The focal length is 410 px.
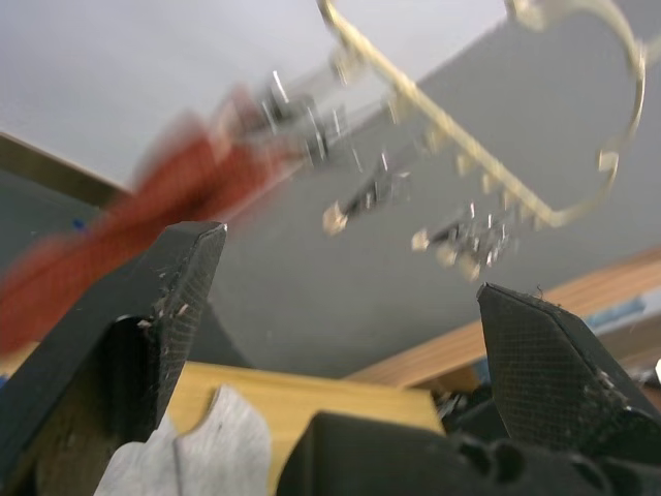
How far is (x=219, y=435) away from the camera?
377mm

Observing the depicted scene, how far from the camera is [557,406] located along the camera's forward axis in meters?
0.07

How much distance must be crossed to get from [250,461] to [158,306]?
37.1 cm

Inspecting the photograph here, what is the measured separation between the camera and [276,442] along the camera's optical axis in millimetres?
406

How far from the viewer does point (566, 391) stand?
0.236 feet

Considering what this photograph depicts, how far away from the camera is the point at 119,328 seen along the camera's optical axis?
0.06 metres

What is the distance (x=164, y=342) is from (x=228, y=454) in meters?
0.36

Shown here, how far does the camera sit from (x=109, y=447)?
67mm

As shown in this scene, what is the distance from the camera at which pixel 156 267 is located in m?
0.07

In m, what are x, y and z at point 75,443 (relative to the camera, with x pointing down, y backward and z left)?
(0.030, -0.062, 0.038)

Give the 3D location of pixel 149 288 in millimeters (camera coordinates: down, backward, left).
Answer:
(7, -66, 29)

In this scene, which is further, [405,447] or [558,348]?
[558,348]

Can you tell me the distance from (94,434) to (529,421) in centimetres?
7.9

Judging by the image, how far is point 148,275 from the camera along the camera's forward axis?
0.226ft

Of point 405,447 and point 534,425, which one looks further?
point 534,425

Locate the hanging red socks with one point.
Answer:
[176, 197]

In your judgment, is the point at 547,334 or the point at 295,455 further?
the point at 547,334
